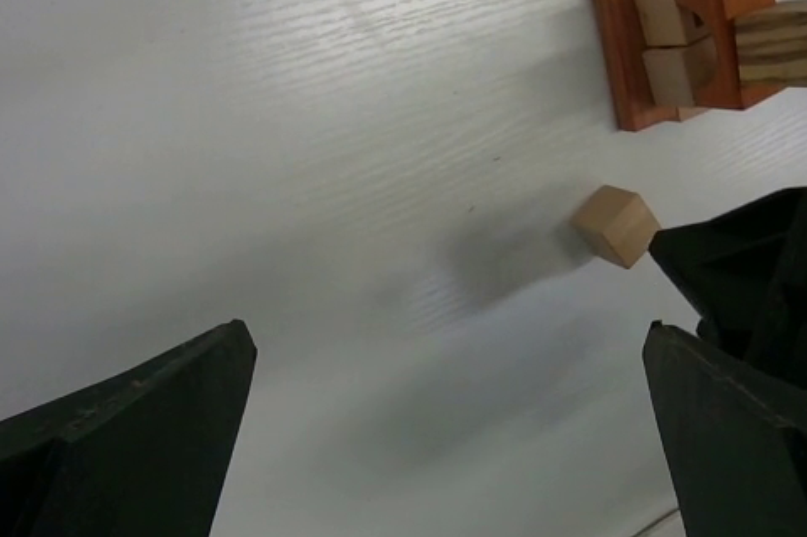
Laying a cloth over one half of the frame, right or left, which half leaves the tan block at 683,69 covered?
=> right
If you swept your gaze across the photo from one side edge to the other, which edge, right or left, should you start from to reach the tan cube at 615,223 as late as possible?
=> left
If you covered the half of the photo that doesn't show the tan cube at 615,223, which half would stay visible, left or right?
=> right
